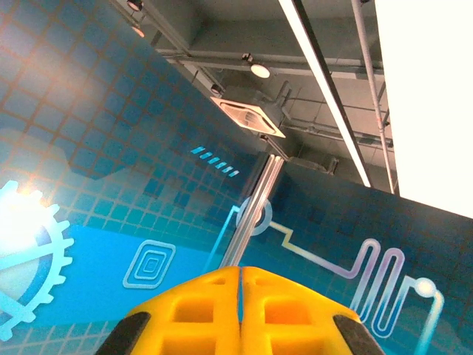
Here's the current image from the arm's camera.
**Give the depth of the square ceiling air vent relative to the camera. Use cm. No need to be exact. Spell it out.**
Three hundred sixty centimetres.

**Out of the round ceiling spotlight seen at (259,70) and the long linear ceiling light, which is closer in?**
The long linear ceiling light.

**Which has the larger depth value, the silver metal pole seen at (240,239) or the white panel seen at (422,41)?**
The white panel.

